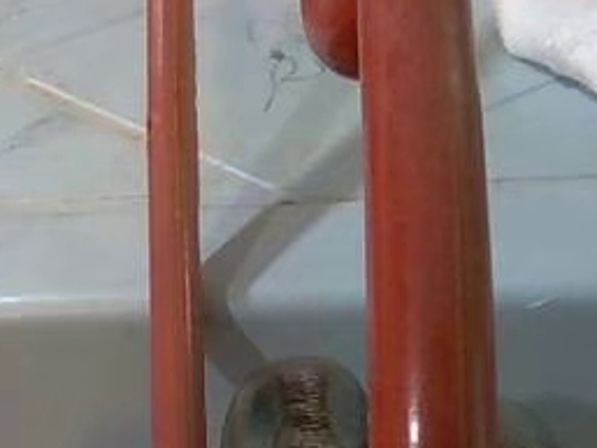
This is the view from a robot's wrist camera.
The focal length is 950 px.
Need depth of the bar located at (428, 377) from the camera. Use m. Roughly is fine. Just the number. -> 0.06
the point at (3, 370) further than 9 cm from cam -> yes
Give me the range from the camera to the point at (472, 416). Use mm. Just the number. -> 60
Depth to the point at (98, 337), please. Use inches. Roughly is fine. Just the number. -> 6
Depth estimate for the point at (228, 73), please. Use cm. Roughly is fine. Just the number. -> 21
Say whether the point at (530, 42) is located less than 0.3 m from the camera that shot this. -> yes
